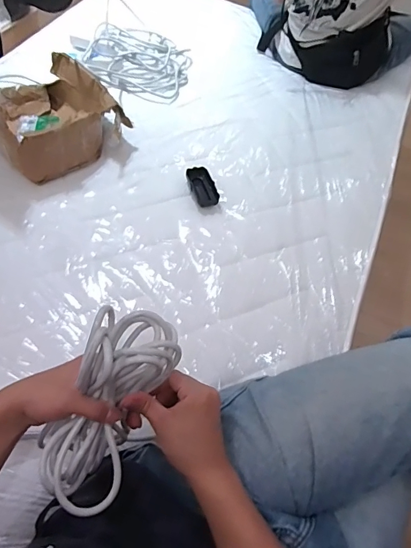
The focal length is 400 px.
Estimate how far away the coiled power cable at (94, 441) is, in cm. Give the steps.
Edges: (152, 312), (61, 507)
Actual size: about 23.1 cm
Size in the image = sqrt((152 - 61)^2 + (507 - 312)^2) = 215 px
Distance = focal length * actual size / size in the image = 400 * 23.1 / 215 = 43.0 cm
